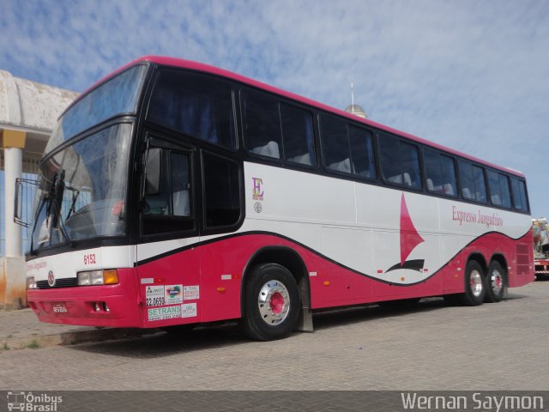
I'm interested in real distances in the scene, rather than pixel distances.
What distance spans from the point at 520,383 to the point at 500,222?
10.8 meters

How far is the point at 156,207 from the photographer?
6207 mm

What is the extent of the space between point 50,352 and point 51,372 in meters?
1.74

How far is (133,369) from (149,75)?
3.43 m

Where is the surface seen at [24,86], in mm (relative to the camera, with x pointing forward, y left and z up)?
(13961, 6683, 3198)

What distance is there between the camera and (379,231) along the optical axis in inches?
390

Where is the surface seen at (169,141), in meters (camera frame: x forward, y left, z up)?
(6.43, 1.29, 0.80)

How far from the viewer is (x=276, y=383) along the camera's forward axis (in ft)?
15.8

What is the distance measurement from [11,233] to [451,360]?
11488 mm

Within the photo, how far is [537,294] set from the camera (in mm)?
17031

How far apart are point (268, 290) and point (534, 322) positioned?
506 centimetres

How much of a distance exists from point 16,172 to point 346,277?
9.25m

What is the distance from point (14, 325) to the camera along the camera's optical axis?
9.65m

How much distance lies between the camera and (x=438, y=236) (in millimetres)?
11766

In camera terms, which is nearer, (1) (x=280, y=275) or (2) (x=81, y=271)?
(2) (x=81, y=271)

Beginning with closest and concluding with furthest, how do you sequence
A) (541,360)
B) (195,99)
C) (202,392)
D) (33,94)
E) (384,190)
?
(202,392) → (541,360) → (195,99) → (384,190) → (33,94)

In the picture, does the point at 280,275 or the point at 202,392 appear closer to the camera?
the point at 202,392

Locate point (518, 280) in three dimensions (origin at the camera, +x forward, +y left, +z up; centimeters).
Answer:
(1522, -711, -216)

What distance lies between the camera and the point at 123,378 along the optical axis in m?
5.22

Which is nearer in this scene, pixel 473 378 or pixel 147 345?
pixel 473 378

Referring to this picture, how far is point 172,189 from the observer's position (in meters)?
6.39

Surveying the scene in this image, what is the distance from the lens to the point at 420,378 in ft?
16.1

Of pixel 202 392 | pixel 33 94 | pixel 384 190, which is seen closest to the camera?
pixel 202 392
